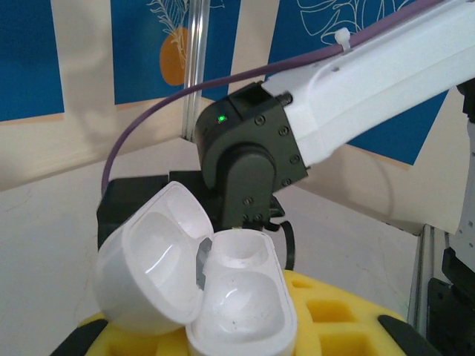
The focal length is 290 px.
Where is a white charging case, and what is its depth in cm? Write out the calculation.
Pixel: (236, 311)
Endpoints: (113, 233), (295, 341)
Apparent size = √((295 - 113)² + (341 - 233)²) = 212 px
True size ≈ 4.0 cm
Depth = focal length · true size / apparent size = 290 · 4.0 / 212 = 5.5 cm
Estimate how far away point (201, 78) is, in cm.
90.6
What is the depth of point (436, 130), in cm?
62.2
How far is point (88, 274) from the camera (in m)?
0.417
